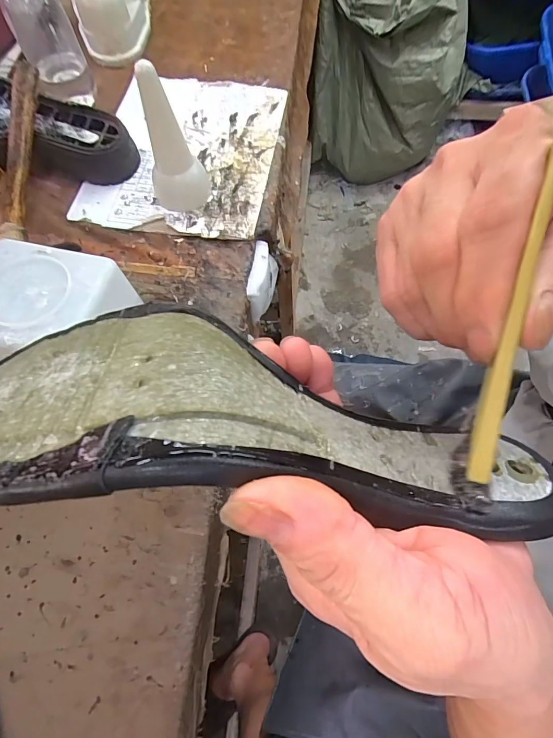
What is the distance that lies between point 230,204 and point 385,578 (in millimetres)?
493

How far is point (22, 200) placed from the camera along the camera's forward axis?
47.7 cm

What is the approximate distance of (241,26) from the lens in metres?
0.663

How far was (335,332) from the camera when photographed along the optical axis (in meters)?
1.207

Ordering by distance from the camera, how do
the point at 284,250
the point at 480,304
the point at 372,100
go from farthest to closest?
the point at 372,100
the point at 284,250
the point at 480,304

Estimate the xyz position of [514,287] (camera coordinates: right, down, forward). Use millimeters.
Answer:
(72, -24, 113)

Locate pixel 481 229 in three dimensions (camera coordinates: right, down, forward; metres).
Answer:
(0.062, -0.041, 0.114)

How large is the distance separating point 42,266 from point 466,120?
1.640m

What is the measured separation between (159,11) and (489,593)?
94.3 centimetres

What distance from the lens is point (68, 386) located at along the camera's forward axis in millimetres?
113

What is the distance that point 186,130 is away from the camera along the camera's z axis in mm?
572

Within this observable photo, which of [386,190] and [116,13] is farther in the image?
[386,190]

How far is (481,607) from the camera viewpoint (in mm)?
87

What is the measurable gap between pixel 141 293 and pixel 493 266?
41.3cm

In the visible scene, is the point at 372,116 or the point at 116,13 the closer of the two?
the point at 116,13

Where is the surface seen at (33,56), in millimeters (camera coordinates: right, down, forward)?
(-332, -426, 585)

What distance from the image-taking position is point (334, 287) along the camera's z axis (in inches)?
50.20

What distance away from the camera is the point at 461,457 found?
0.470ft

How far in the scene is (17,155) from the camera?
0.477 metres

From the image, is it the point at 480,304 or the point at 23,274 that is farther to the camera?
the point at 23,274

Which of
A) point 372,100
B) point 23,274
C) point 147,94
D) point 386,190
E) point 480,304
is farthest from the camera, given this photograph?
point 386,190

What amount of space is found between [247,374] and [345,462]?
4.2cm

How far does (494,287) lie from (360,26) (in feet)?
4.146
